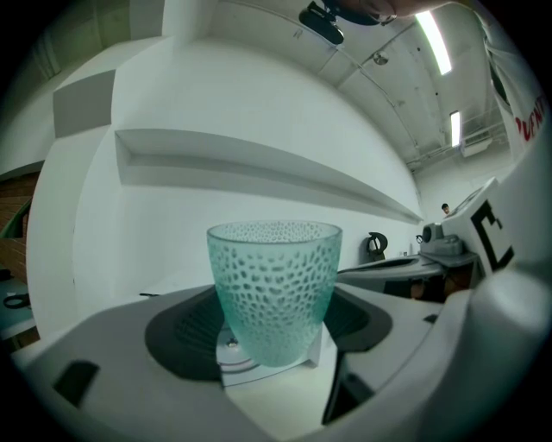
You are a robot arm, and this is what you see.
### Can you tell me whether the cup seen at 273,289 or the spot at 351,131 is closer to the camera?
cup seen at 273,289

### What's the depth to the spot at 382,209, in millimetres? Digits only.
1193

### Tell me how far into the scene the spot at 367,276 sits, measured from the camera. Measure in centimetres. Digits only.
9.0

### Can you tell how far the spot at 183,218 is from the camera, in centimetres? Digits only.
43.0

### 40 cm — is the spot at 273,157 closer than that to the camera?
No.

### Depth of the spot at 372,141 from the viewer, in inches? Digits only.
46.2

